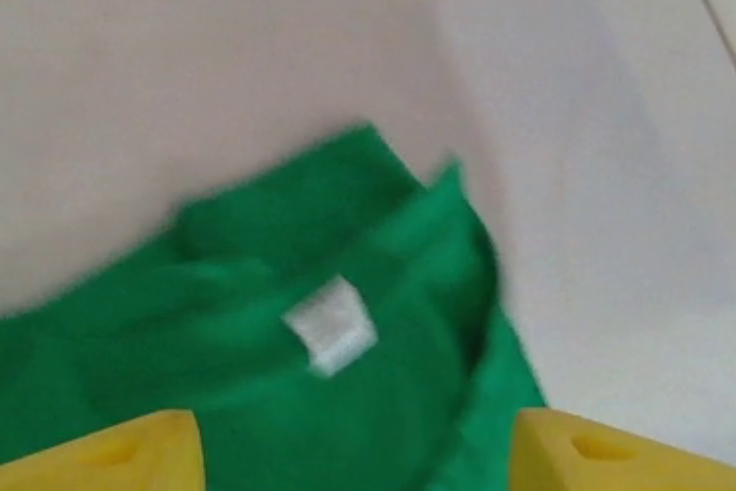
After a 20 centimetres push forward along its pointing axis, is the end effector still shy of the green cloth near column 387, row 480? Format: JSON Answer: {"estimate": false}
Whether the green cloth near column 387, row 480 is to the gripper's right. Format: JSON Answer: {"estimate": true}
